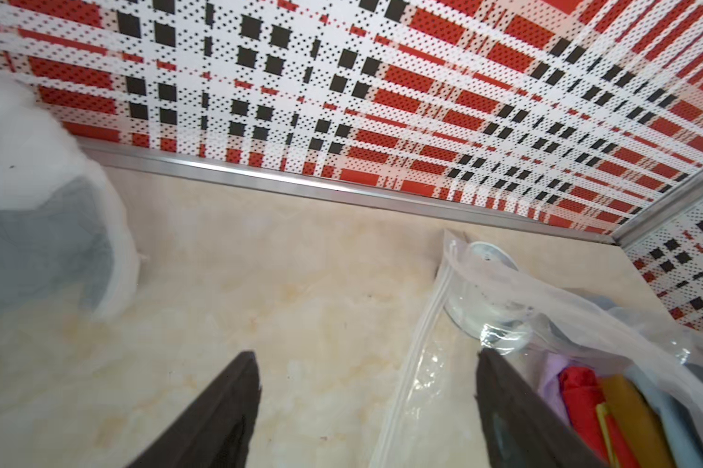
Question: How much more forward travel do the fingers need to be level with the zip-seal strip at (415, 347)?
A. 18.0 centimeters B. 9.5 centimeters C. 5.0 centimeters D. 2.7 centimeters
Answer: A

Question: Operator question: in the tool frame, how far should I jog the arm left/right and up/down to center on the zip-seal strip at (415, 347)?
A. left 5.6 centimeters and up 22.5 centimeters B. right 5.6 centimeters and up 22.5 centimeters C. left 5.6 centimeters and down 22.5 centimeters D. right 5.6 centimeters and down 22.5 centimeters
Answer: D

